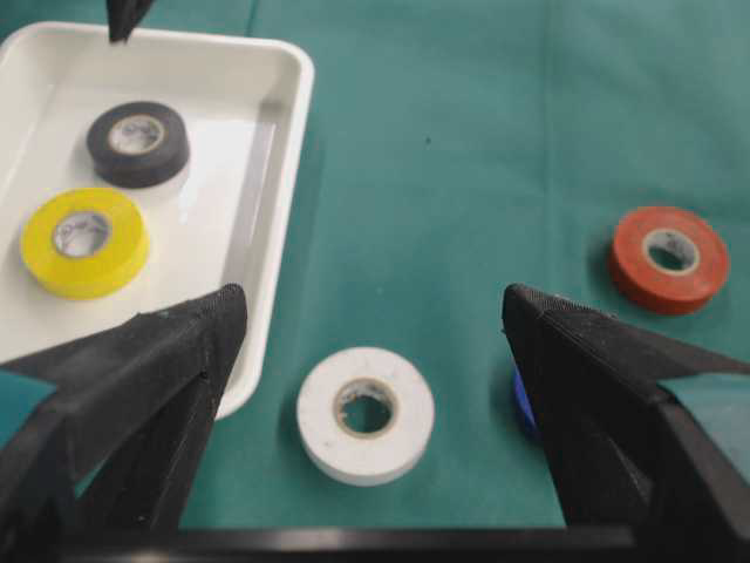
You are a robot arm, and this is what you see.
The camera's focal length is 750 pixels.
Determine whether the yellow tape roll located at (84, 241) is narrower than 0.033m.
Answer: No.
How wide is the white roll located at (358, 458) from the gripper's point of view, in meters? Just the number.
Answer: 0.08
How broad is the black tape roll located at (136, 141), in meters? Just the number.
Answer: 0.07
Which sits closer to the camera, the white roll located at (358, 458) or the black tape roll located at (136, 141), in this frame?
Answer: white roll
